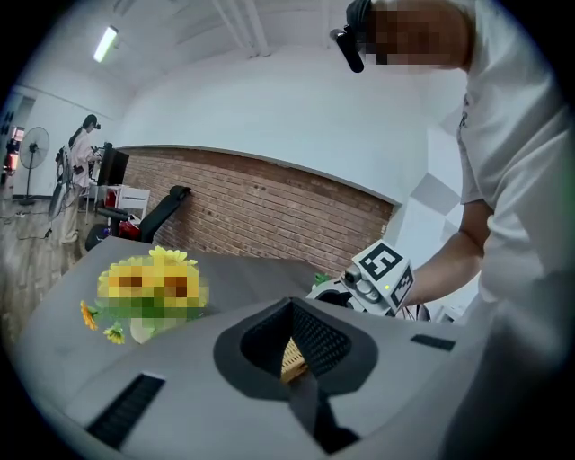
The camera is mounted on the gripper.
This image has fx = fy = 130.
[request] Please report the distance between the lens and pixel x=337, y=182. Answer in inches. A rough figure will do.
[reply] It's about 40 inches away.
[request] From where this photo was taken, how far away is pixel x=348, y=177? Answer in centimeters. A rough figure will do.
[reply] 88 centimeters.
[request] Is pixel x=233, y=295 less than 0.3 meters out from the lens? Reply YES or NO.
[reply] NO
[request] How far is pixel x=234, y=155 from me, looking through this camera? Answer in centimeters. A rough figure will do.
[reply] Maybe 112 centimeters.
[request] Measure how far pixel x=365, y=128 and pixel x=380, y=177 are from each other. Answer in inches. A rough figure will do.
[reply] ~16 inches
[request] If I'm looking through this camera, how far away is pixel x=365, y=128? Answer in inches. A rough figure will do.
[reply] Its depth is about 32 inches.
